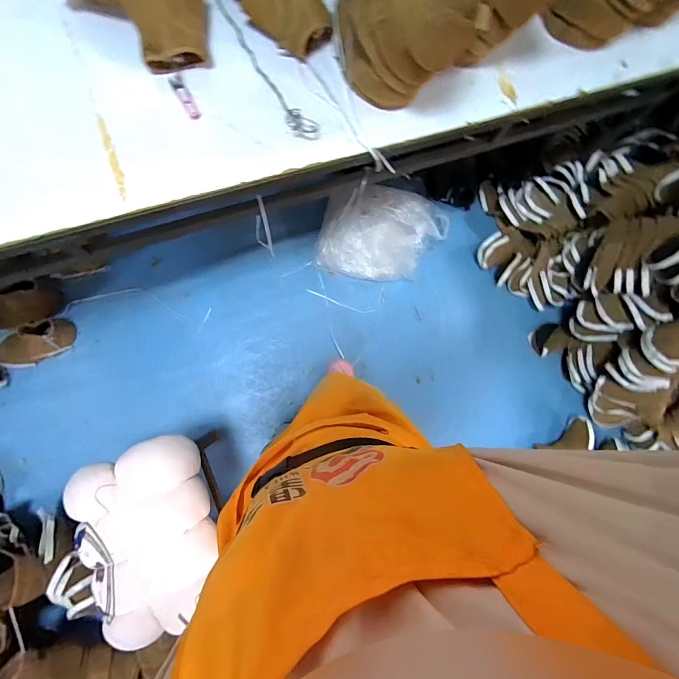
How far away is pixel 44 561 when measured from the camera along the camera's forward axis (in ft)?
3.379

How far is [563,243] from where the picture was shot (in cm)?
142.0

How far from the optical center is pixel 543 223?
1.427 m

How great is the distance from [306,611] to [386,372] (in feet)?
4.253

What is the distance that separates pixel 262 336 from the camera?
1.399 metres

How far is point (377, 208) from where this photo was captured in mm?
1313

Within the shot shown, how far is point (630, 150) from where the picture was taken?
4.149 feet

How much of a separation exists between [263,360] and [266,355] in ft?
0.078

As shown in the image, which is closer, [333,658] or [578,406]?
[333,658]

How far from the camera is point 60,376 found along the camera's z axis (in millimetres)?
1290

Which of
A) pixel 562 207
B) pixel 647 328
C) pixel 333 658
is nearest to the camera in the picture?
pixel 333 658

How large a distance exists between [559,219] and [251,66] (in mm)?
1283

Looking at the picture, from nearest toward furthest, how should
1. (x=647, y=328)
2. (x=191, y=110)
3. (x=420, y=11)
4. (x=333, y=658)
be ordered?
(x=333, y=658)
(x=420, y=11)
(x=191, y=110)
(x=647, y=328)

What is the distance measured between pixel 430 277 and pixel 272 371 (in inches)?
31.10

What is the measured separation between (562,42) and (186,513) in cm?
149.3

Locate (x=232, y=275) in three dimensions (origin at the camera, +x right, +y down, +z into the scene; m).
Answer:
(-0.444, -0.262, 1.399)

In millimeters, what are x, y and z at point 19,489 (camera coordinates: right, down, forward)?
(-1149, 538, 1216)

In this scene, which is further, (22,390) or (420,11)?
(22,390)

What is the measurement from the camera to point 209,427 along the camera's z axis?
1.297 m

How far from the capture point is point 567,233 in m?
1.394

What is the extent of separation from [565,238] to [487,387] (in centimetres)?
69.5

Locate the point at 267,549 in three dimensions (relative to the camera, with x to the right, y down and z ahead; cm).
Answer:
(-5.2, 15.2, 24.6)

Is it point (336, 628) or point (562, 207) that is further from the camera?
point (562, 207)
